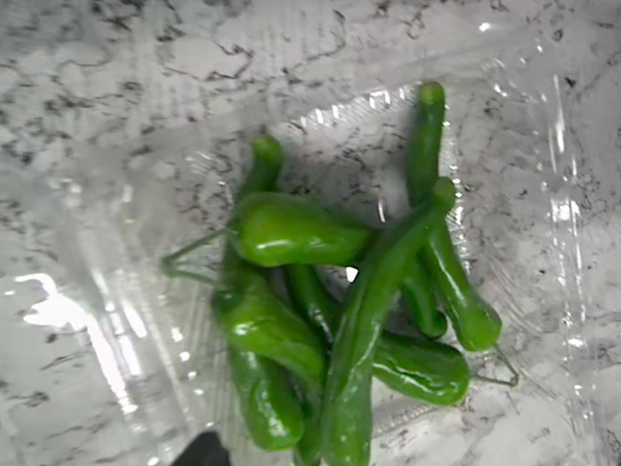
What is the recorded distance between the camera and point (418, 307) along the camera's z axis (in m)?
0.22

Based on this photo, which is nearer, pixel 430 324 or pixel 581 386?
pixel 430 324

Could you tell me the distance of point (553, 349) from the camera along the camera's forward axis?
0.26 metres

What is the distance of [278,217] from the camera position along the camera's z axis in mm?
177

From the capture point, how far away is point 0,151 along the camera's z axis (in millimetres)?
189

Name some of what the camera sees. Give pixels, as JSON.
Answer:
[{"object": "clear container", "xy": [550, 182]}]

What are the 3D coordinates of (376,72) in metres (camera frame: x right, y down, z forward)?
(0.024, -0.054, 0.198)

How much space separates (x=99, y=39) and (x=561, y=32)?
0.16 meters

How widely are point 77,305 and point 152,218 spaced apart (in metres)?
0.04

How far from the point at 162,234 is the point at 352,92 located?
0.08 m

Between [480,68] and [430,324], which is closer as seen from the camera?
[480,68]

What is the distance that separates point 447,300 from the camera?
0.21 metres

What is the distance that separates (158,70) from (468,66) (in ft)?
0.35

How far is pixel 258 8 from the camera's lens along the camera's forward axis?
0.18 meters

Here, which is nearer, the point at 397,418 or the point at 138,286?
the point at 138,286

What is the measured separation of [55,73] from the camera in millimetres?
183

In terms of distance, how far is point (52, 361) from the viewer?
0.22 metres

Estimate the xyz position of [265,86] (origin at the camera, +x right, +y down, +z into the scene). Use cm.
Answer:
(-1.4, -4.7, 19.4)
